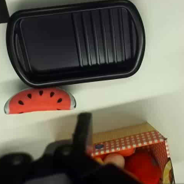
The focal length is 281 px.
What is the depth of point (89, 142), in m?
0.141
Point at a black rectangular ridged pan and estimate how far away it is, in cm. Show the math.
Pixel: (46, 43)
Endpoints: (7, 51), (144, 36)
Span in pixels = √((144 − 7)² + (51 − 36)²) = 138 px
Real span ≈ 25.8 cm
Distance from the camera = focal length × real span ÷ span in pixels = 281 × 25.8 ÷ 138 = 52.5 cm
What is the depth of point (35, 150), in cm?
65.0
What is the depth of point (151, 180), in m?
0.596
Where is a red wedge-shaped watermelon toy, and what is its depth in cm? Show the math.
Pixel: (40, 101)
Endpoints: (6, 102), (73, 97)
Span in pixels = √((73 − 6)² + (102 − 97)²) = 67 px
Real span ≈ 12.8 cm
Distance from the camera = focal length × real span ÷ span in pixels = 281 × 12.8 ÷ 67 = 53.7 cm
